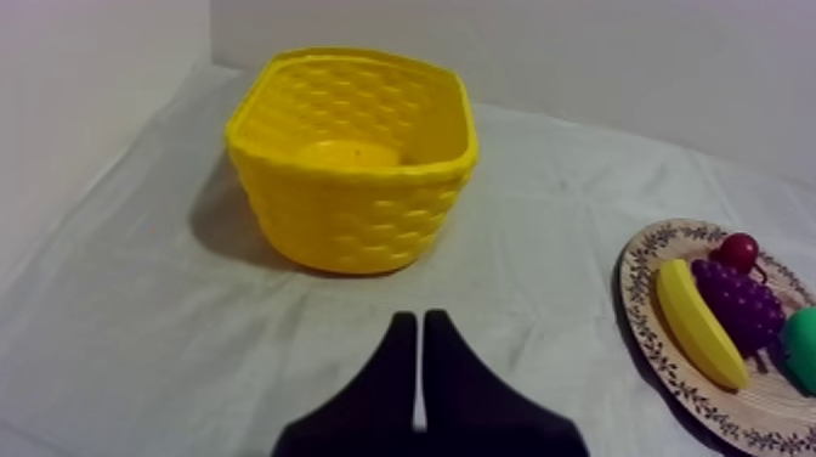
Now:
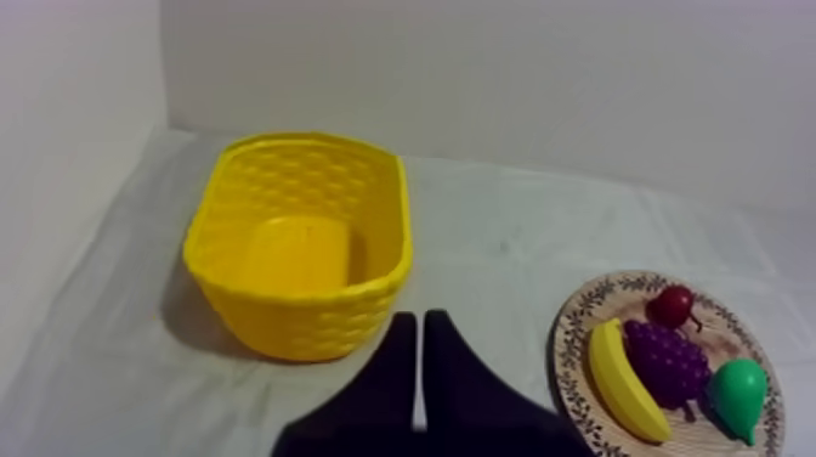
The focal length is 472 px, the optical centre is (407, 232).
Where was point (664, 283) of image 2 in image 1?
[725, 235]
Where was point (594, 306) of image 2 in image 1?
[658, 248]
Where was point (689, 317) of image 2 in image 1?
[754, 267]
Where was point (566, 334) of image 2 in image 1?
[632, 270]
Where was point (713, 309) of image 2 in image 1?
[774, 266]
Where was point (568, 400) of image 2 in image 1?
[640, 335]
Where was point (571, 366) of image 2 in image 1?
[639, 301]
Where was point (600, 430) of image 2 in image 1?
[675, 369]
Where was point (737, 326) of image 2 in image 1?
[799, 285]
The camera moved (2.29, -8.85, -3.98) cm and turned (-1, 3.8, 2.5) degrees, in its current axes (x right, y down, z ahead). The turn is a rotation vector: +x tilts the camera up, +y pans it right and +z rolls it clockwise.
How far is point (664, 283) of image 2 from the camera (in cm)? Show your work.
Match in image 1: (725, 235)
Lens distortion: too large to triangulate
Depth by eye ~ 55.7 cm
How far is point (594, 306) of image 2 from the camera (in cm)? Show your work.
Match in image 1: (658, 248)
Lens distortion: too large to triangulate
Depth by eye ~ 51.3 cm
